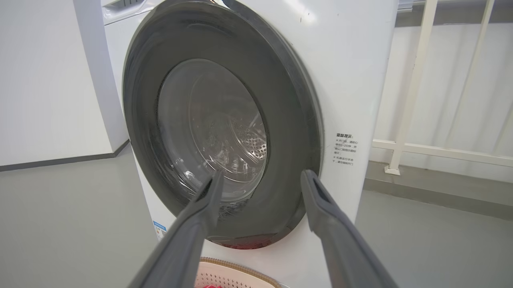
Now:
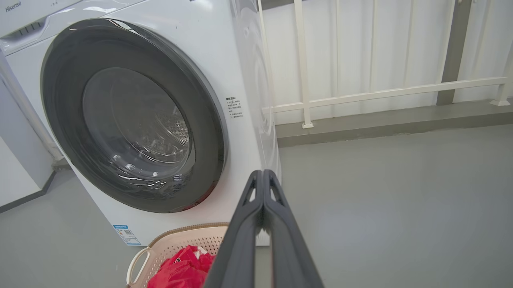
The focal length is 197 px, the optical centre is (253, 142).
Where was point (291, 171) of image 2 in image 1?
[360, 225]
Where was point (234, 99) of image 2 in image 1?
[349, 138]
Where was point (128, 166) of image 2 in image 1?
[187, 173]
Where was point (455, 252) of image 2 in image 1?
out of view
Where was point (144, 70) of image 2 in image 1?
[238, 70]
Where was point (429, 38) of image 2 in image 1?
out of view
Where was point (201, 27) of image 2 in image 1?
[338, 25]
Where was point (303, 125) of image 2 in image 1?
[386, 169]
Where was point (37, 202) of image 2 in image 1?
[103, 161]
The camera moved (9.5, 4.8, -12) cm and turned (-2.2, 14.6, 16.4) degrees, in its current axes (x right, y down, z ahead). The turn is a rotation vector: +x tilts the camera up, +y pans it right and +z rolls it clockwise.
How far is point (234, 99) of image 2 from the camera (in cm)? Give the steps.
Same point in image 1: (349, 138)
Lens distortion: small
Without the rotation = (349, 138) rotated by (2.2, -14.6, -16.4) degrees = (288, 113)
Shift in x = 288 - 234 = 54 px
Pixels from centre = 288 - 253 = 35 px
Depth = (focal length · move right - pixels from centre · move ahead) / shift = (197 · 9.5 - 35 · (-12)) / 54 = (1871.5 - (-420)) / 54 = 2291.5 / 54 = 42.4 cm
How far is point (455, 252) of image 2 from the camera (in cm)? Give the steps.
Same point in image 1: out of view, so can't triangulate
Depth ≈ 48.2 cm
